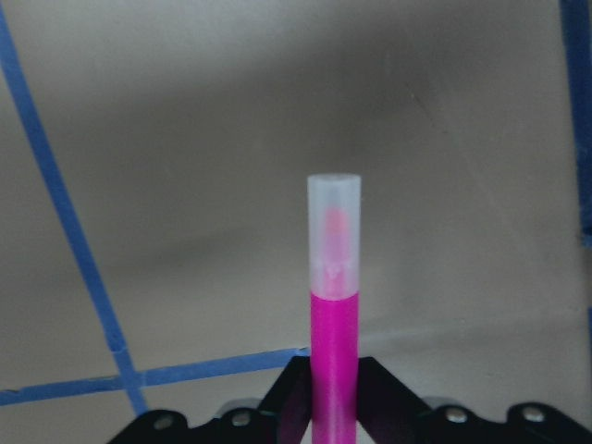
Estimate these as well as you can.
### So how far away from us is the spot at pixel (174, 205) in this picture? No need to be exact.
Roughly 8in.

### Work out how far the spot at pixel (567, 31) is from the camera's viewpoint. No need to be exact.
The camera is 7in from the spot at pixel (567, 31).

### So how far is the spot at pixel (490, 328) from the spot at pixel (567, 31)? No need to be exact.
I get 5in.

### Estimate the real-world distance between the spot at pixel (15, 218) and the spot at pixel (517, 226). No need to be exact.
It's about 10in.

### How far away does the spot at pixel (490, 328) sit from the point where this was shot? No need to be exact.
8in, roughly.

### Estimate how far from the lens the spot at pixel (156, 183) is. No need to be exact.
8in or so.

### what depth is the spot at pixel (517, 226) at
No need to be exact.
I'd say 8in.

